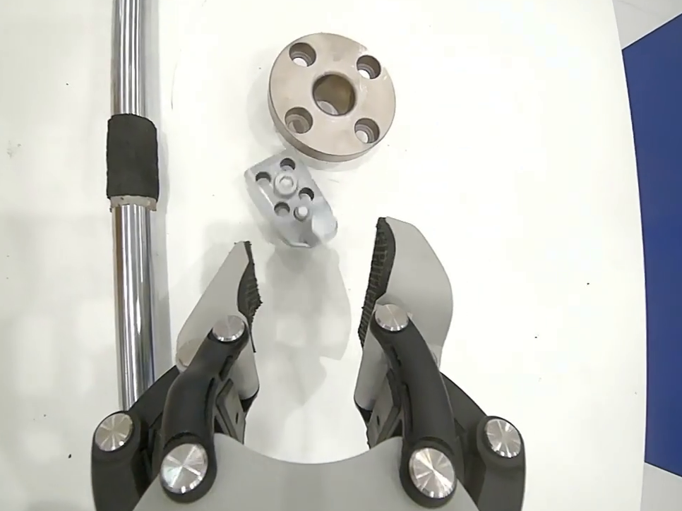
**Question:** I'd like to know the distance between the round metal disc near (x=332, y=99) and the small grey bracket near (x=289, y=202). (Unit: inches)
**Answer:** 2.0

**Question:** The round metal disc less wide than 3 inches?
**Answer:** yes

